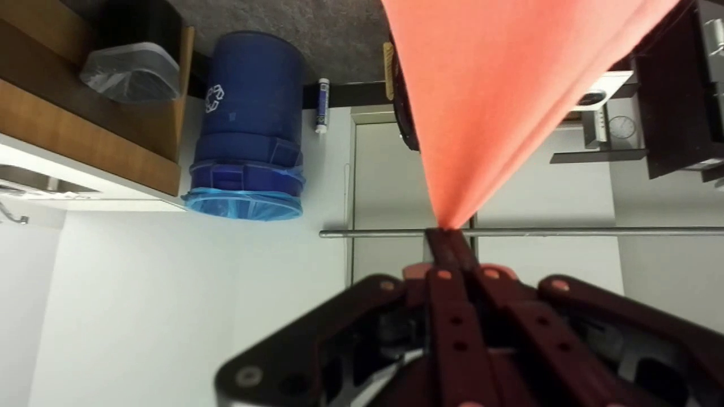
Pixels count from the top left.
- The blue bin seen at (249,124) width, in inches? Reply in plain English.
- The breadth of the blue bin seen at (249,124) is about 20.7 in.
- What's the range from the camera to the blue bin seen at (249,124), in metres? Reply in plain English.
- Seen from the camera, the blue bin seen at (249,124) lies at a depth of 2.147 m.
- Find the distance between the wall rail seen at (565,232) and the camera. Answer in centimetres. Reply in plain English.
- The z-distance from the camera to the wall rail seen at (565,232) is 218.7 cm.
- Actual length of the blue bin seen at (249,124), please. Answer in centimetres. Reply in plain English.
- Tip to tip, the blue bin seen at (249,124) measures about 103.1 cm.
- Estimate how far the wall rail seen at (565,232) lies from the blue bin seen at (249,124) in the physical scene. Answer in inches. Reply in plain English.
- The segment joining the blue bin seen at (249,124) and the wall rail seen at (565,232) has a length of 68.9 in.
